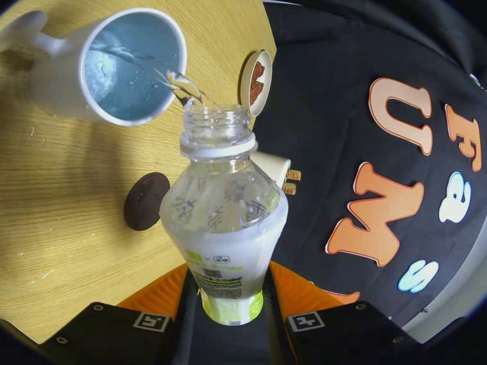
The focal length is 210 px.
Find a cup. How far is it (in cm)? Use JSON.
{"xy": [96, 81], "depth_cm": 14.2}
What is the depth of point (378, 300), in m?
0.543
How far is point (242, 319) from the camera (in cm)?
13.5
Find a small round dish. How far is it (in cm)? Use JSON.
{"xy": [261, 74], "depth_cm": 52.3}
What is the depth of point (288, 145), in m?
0.672
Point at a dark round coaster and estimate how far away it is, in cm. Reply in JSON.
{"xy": [142, 204], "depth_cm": 30.1}
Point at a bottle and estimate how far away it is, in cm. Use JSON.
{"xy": [224, 204], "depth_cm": 8.3}
